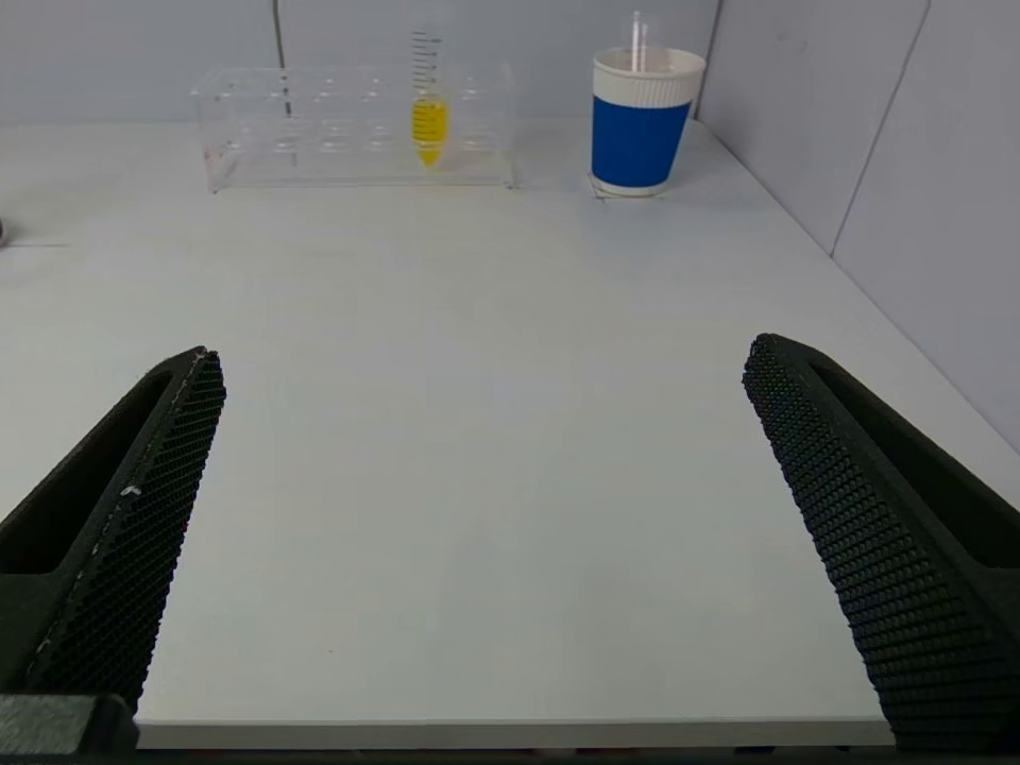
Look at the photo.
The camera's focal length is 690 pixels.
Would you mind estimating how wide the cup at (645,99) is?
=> 0.064 m
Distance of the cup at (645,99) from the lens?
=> 0.467 m
